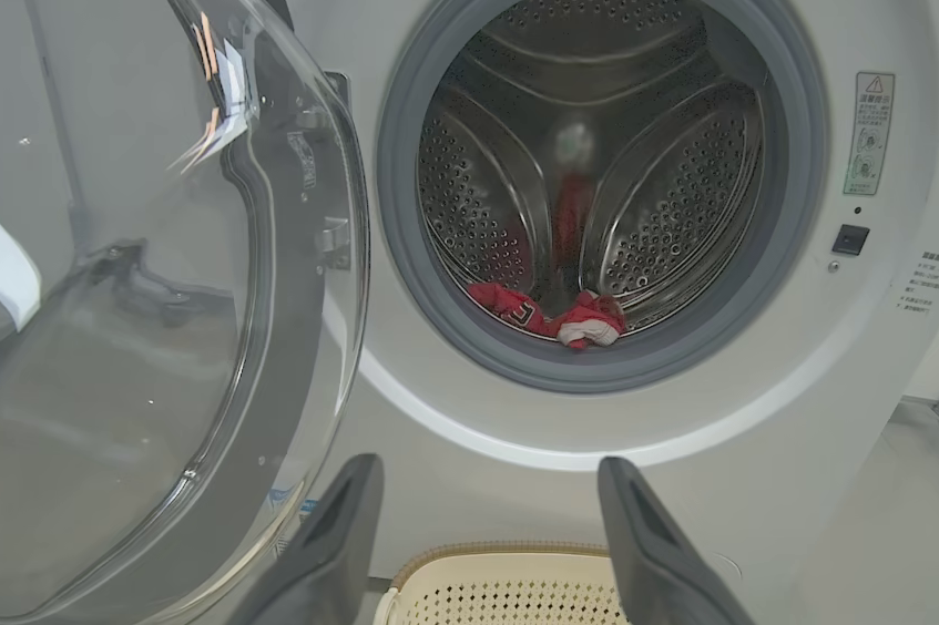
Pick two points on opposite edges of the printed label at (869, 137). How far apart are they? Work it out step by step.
Physical span: about 7.5 cm
Edge pixels: (863, 194), (877, 74)
Span in pixels = sqrt((877 - 863)^2 + (194 - 74)^2) = 121 px
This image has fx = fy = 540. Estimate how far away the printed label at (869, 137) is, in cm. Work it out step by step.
Depth = focal length * physical span / span in pixels = 540 * 7.5 / 121 = 33.5 cm
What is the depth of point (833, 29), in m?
0.32
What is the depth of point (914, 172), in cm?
35.0
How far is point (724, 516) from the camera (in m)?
0.50
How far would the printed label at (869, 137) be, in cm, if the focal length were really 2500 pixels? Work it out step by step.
Depth = focal length * physical span / span in pixels = 2500 * 7.5 / 121 = 155.0 cm
